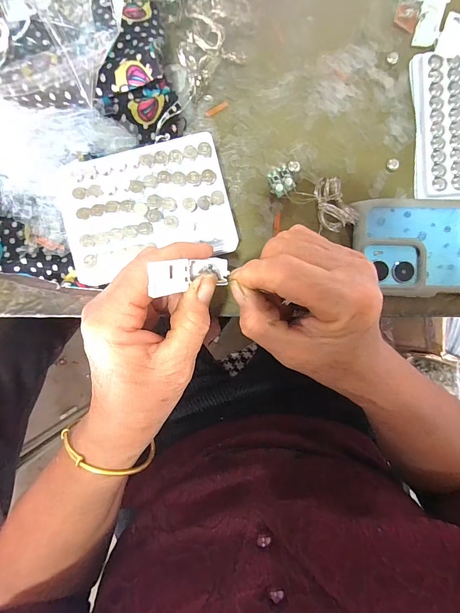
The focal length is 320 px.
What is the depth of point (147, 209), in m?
0.25
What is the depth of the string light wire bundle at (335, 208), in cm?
27.7
